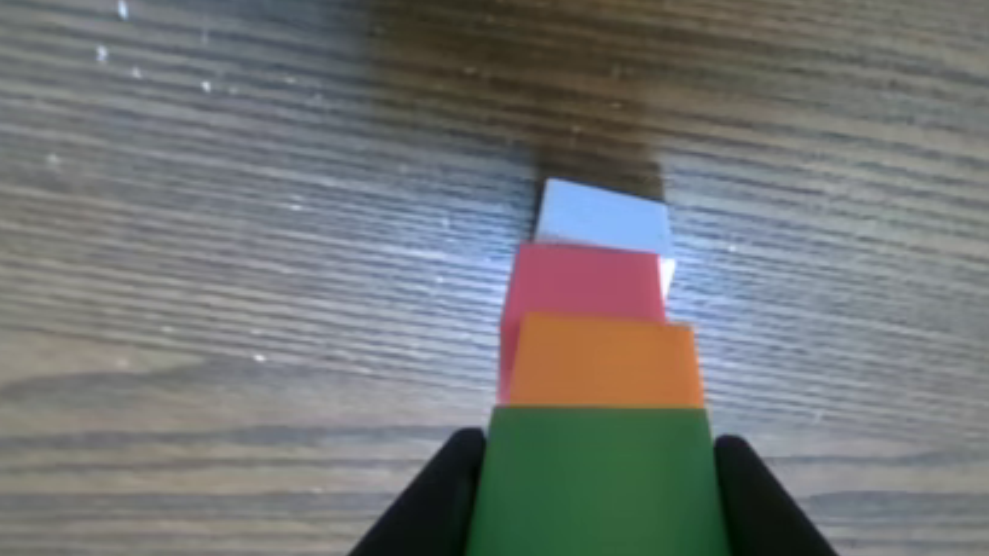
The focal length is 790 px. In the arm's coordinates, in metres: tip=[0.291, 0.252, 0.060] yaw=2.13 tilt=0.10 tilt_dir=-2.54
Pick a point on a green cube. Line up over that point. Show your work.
Green cube: at (598, 513)
Spot straight below the gripper: (600, 330)
Error right in the picture ≈ 0.000 m
Error up in the picture ≈ 0.012 m (measured in the arm's xy plane; from this camera angle, the point appears below the landing spot)
Picture right, in the arm's axes = (cos(yaw), sin(yaw)) = (cos(2.13), sin(2.13)) = (-0.531, 0.848)
Picture up, in the arm's axes = (-sin(yaw), cos(yaw)) = (-0.848, -0.531)
Move = error right · picture right + error up · picture up = 0.000 · (-0.531, 0.848) + 0.012 · (-0.848, -0.531) = (-0.010, -0.006) m
Goal = tip + move = (0.291, 0.252) + (-0.010, -0.006) = (0.281, 0.246) m
Distance to move = √((-0.010)² + (-0.006)²) = 0.012 m
Lined up before the move (within 0.02 m)? 0.012 < 0.02, so yes
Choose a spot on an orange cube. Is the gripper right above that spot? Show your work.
Orange cube: at (603, 363)
Spot straight below the gripper: (600, 330)
Error right in the picture ≈ 0.001 m
Error up in the picture ≈ 0.010 m (measured in the arm's xy plane; from this camera angle, the point appears below the landing spot)
Picture right, in the arm's axes = (cos(yaw), sin(yaw)) = (cos(2.13), sin(2.13)) = (-0.531, 0.848)
Picture up, in the arm's axes = (-sin(yaw), cos(yaw)) = (-0.848, -0.531)
Move = error right · picture right + error up · picture up = 0.001 · (-0.531, 0.848) + 0.010 · (-0.848, -0.531) = (-0.009, -0.004) m
Goal = tip + move = (0.291, 0.252) + (-0.009, -0.004) = (0.282, 0.248) m
Distance to move = √((-0.009)² + (-0.004)²) = 0.010 m
Lined up (within 0.02 m)? 0.010 < 0.02, so yes
